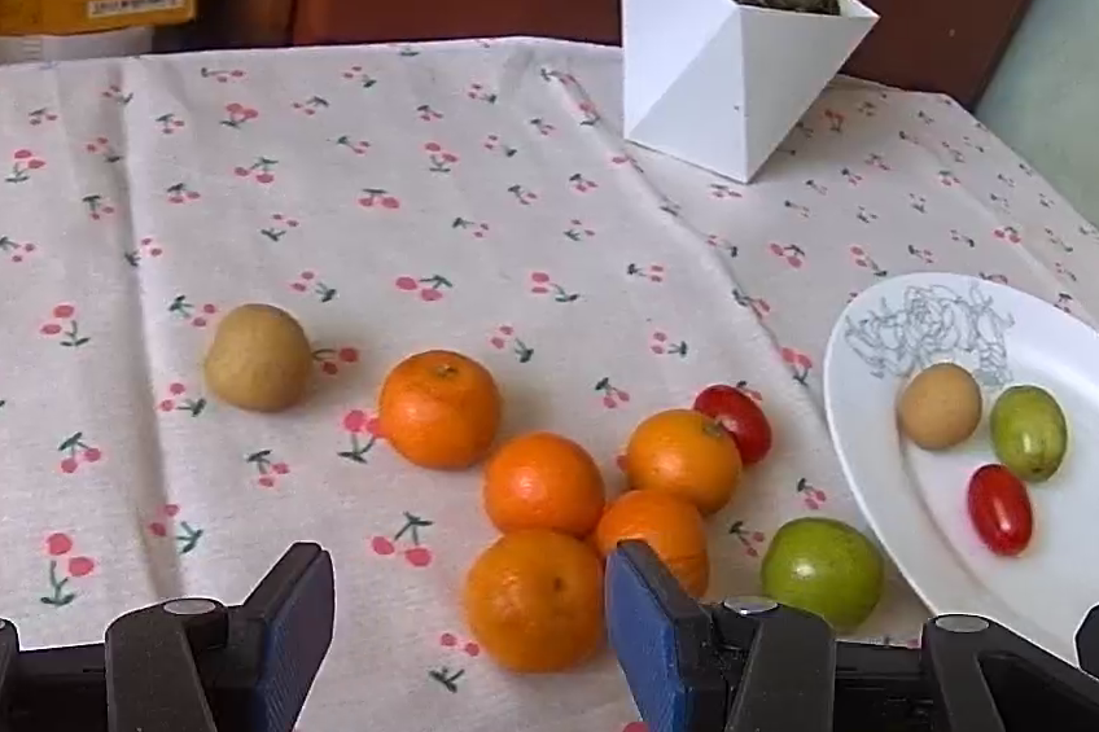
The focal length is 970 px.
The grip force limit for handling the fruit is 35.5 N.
Prompt: Can I get the width of the brown fruit near 259,358 in inches?
Response: 1.1

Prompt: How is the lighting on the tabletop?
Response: Fairly bright, with soft shadows

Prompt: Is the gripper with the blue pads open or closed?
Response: The gripper is open.

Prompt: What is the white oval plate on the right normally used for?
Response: Serving or holding food

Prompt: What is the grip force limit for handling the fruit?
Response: The grip force limit is 35.5 N.

